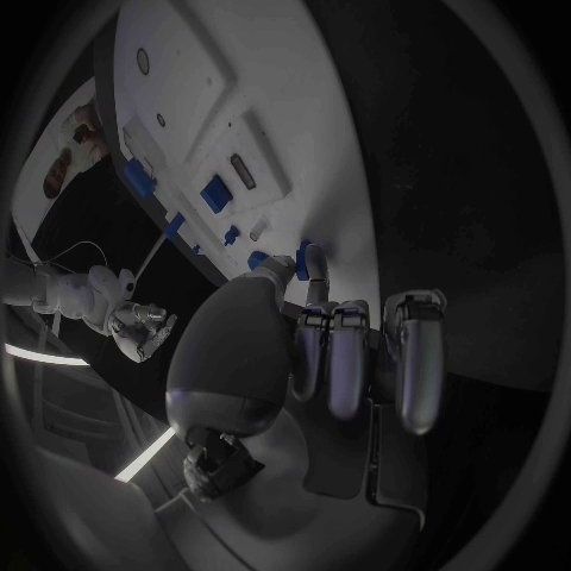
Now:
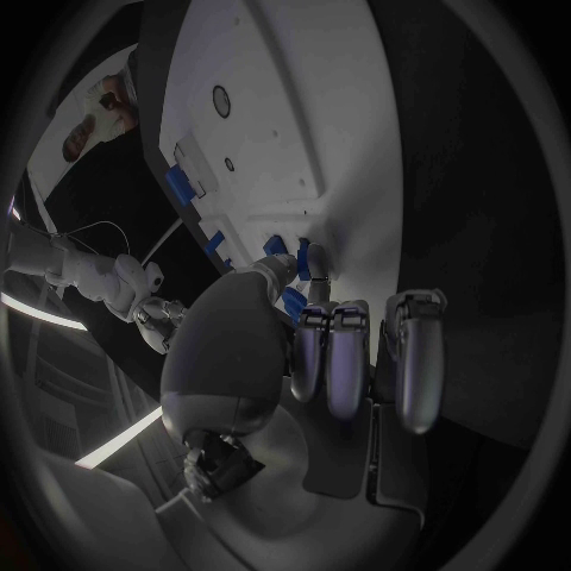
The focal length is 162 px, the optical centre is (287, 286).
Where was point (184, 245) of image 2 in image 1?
[171, 259]
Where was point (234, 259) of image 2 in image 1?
[201, 243]
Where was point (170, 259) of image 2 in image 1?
[159, 276]
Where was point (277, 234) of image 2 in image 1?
[215, 174]
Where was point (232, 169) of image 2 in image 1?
[164, 124]
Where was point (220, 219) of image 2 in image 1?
[176, 198]
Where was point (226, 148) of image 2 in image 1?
[155, 104]
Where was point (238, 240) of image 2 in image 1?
[197, 217]
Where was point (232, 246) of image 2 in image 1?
[193, 226]
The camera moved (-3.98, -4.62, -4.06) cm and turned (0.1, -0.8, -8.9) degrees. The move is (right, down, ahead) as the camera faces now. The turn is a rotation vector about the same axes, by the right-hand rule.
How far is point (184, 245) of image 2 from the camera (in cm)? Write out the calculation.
Match in image 1: (171, 259)
Lens distortion: too large to triangulate
Depth by eye ≈ 123.9 cm
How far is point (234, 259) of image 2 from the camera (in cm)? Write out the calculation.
Match in image 1: (201, 243)
Lens distortion: too large to triangulate
Depth by eye ≈ 32.7 cm
